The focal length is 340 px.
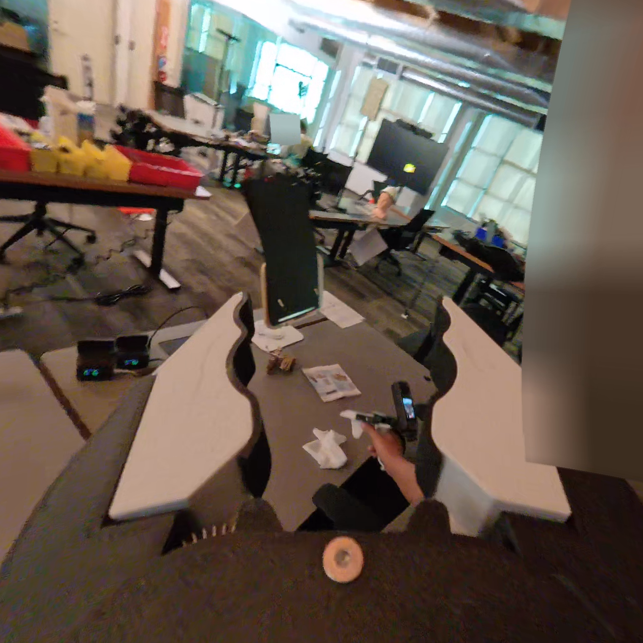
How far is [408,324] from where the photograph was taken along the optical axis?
3.587 meters

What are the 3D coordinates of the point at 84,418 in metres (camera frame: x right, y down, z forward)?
(-0.537, 0.226, 0.829)

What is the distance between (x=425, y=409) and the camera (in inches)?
33.75

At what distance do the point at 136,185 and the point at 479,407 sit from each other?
7.545 feet

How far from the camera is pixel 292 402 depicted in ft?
3.566

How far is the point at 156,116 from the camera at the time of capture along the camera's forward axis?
4575 millimetres

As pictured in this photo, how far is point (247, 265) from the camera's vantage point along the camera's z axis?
341.3 cm

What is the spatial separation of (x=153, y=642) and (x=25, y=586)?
25 millimetres

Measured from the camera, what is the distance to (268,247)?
1.106 m

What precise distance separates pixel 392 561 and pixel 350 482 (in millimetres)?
969

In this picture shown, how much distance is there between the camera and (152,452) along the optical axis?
0.073m

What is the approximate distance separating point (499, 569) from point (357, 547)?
0.021m

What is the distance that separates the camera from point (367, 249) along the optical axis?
4341mm

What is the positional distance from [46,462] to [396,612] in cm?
87.9

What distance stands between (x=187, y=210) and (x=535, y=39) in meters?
4.917

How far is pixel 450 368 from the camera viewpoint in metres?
0.094

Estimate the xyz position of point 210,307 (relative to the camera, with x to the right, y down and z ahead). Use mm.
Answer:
(-803, -97, 2611)

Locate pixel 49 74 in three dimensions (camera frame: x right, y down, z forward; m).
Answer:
(-1.692, -1.555, 2.342)
